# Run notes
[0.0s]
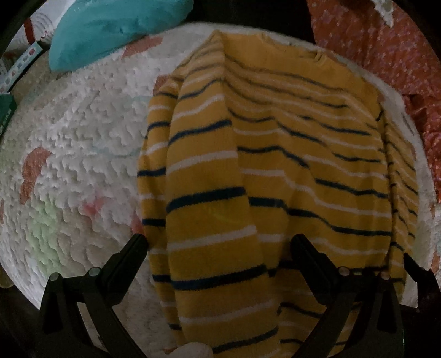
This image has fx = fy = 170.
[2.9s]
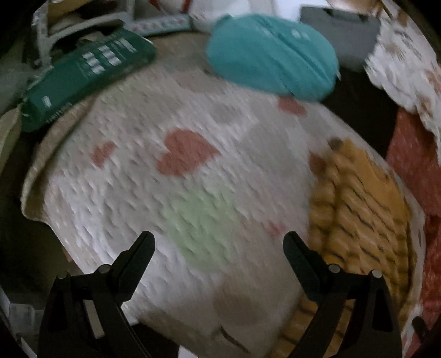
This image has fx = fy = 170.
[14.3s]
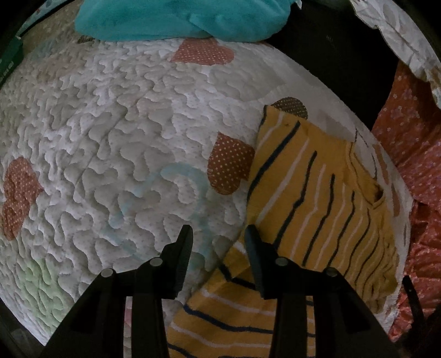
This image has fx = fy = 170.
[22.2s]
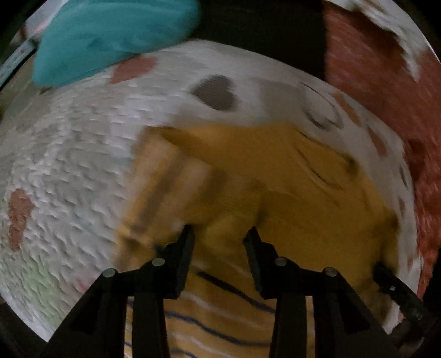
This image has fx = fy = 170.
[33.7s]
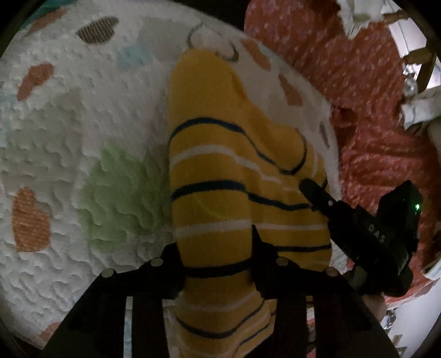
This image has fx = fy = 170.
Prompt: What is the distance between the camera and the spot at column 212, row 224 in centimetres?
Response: The estimated depth of the spot at column 212, row 224 from the camera is 9.1 cm.

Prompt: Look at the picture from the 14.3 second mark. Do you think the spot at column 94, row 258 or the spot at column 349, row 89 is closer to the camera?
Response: Weighing the spot at column 94, row 258 against the spot at column 349, row 89 for camera distance, the nearer is the spot at column 94, row 258.

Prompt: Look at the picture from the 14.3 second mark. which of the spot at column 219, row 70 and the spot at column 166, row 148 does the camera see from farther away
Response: Comparing the spot at column 166, row 148 and the spot at column 219, row 70, the more distant object is the spot at column 219, row 70.

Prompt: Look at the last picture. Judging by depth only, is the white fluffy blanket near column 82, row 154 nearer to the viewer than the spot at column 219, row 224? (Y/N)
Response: N

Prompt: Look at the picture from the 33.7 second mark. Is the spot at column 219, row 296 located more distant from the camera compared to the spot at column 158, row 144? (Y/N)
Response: N

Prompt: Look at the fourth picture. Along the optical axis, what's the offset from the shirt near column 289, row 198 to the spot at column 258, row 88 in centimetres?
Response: Relative to the shirt near column 289, row 198, the spot at column 258, row 88 is further back by 7.9 cm.

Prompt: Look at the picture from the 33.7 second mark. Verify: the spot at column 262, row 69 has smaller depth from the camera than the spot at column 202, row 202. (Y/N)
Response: N

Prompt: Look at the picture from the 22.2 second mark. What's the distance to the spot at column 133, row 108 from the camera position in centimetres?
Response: Looking through the camera, the spot at column 133, row 108 is about 19.6 cm away.

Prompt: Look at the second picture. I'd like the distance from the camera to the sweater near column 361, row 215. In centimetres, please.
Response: The estimated depth of the sweater near column 361, row 215 from the camera is 22.1 cm.

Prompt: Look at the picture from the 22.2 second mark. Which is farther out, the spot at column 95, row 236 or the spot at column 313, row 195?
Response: Comparing the spot at column 313, row 195 and the spot at column 95, row 236, the more distant object is the spot at column 313, row 195.

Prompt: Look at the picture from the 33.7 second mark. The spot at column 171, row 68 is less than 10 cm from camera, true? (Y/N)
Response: N

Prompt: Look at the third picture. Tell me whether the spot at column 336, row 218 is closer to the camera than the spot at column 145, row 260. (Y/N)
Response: N

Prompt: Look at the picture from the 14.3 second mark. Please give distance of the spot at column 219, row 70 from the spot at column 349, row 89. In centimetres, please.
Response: The distance from the spot at column 219, row 70 to the spot at column 349, row 89 is 32.6 cm.

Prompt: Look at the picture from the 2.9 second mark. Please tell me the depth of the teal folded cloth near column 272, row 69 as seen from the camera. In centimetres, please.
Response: The z-distance from the camera to the teal folded cloth near column 272, row 69 is 30.1 cm.

